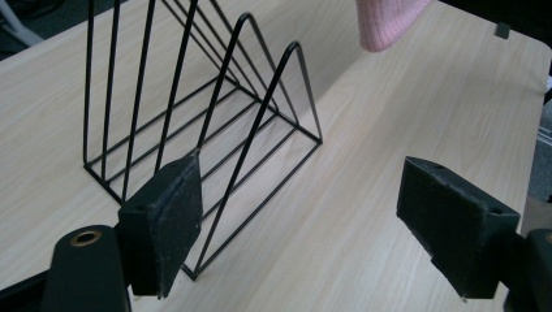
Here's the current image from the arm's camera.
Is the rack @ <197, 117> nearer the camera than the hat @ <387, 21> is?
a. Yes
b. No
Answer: b. No
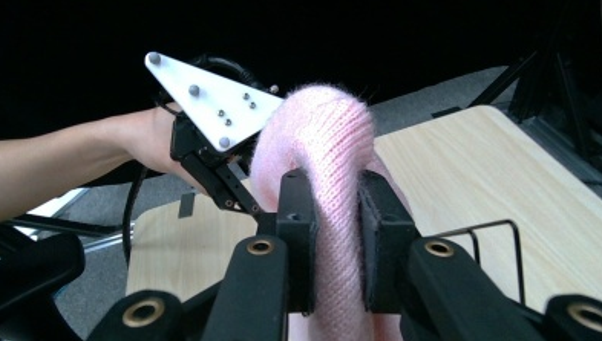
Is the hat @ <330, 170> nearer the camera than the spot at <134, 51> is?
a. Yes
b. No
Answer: a. Yes
